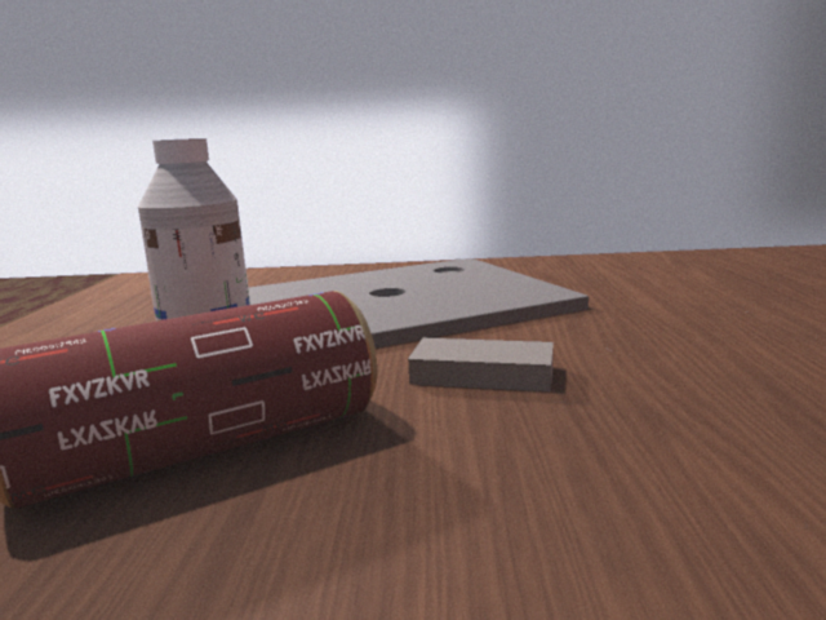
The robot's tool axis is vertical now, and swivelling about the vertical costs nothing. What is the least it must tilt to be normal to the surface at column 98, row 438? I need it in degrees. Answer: ~89 deg.
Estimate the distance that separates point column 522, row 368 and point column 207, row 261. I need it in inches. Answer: ~7.5in.
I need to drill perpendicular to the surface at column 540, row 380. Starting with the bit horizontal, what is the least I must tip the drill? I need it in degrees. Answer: ~0 deg.
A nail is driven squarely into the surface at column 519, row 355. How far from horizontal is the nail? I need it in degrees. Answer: ~90 deg.
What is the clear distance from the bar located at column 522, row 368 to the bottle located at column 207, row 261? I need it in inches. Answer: ~4.8in.
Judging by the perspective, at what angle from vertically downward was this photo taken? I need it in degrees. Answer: ~74 deg.
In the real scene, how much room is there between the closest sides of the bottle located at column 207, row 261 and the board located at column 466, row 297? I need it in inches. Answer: ~0.2in.
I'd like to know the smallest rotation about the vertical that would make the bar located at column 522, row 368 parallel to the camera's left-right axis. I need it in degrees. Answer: ~14 deg.
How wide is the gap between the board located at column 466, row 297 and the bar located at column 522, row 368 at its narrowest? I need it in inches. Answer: ~1.3in.
